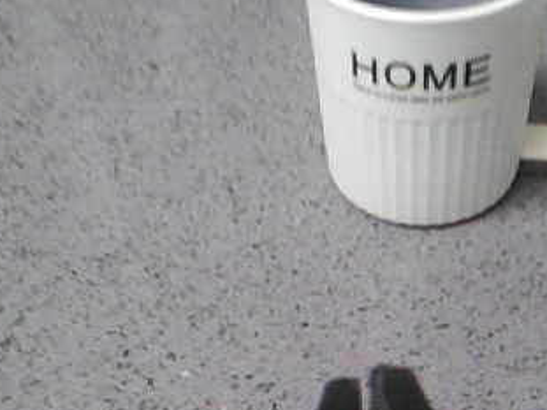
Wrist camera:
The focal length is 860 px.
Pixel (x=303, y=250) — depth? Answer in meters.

It's about 0.317 meters away.

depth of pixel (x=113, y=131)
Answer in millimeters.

About 374 millimeters.

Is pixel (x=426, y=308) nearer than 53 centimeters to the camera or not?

yes

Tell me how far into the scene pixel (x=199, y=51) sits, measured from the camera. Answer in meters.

It's about 0.409 meters away.

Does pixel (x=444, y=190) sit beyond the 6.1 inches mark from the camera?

yes

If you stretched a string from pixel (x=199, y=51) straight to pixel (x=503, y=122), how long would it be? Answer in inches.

Roughly 6.7 inches.

